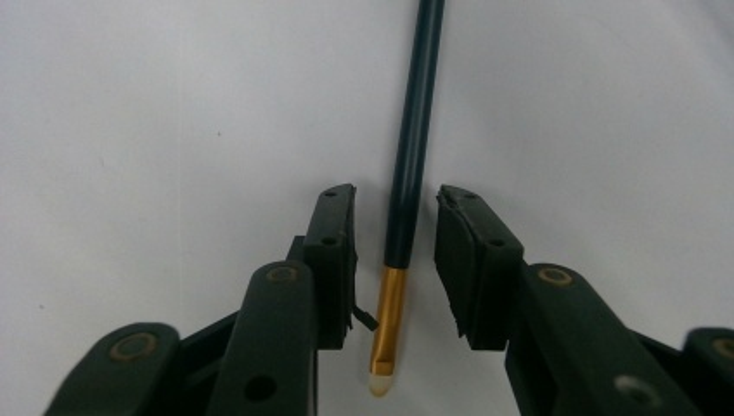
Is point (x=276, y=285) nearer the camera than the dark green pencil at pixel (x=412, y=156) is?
yes
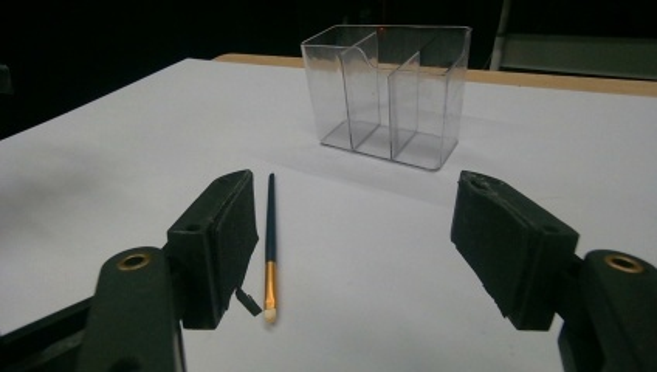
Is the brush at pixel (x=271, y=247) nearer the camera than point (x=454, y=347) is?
no
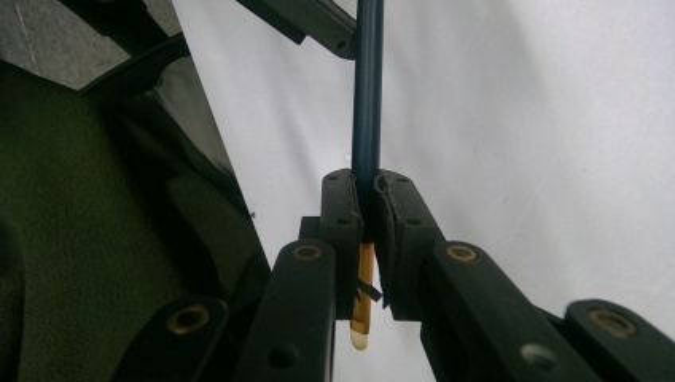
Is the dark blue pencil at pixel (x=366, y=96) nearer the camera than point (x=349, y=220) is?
no
